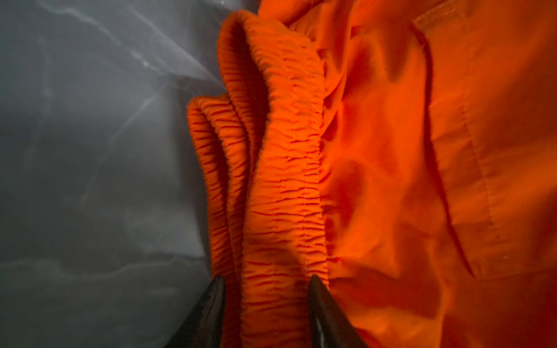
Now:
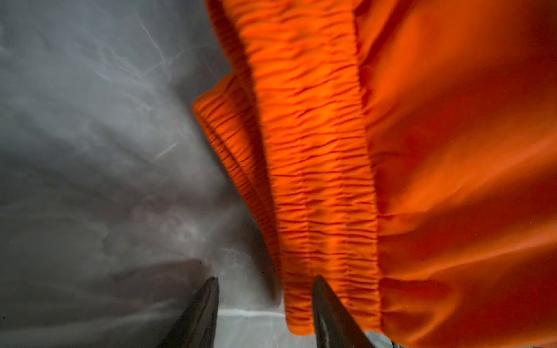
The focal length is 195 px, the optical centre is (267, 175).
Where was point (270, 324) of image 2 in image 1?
hidden
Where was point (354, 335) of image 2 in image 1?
on the gripper
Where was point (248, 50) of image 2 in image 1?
moved
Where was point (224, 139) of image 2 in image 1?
moved
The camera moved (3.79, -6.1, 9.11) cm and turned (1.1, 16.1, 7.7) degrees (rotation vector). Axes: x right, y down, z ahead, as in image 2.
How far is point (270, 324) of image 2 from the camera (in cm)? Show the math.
Match in image 1: hidden, so can't triangulate
Depth ≈ 13.3 cm
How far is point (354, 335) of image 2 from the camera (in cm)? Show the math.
Match in image 1: it moves with the camera, so can't triangulate
Depth ≈ 5.9 cm
